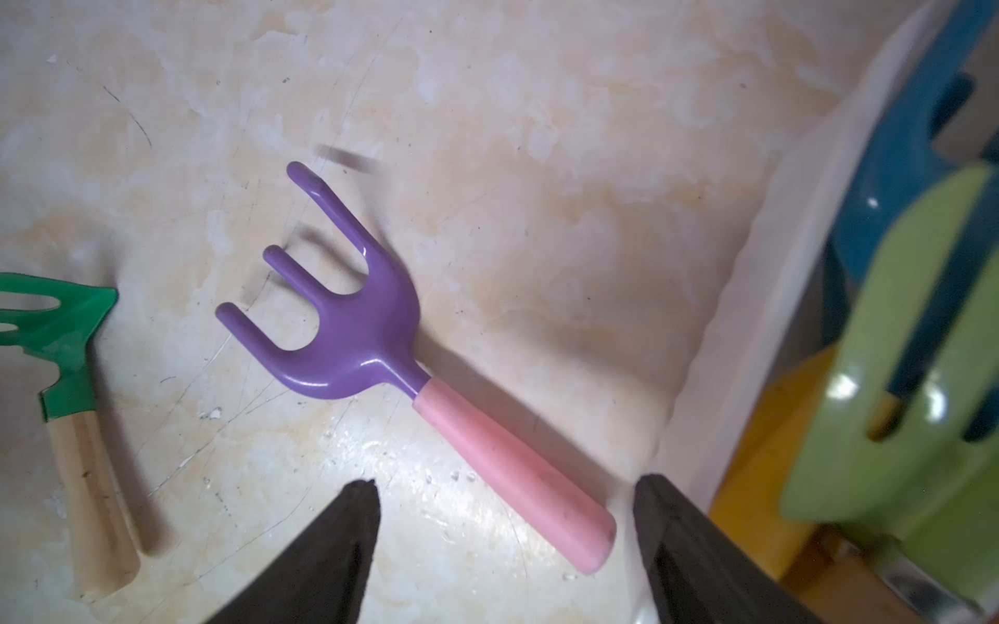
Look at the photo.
Q1. sideways + vertical offset from gripper axis to the pale wooden handle at (x=105, y=557)
A1. 199 millimeters to the left, 95 millimeters down

Q2. How much farther forward along the tool axis is the pale wooden handle at (x=105, y=557) than the fingertips?
A2. 40 millimeters

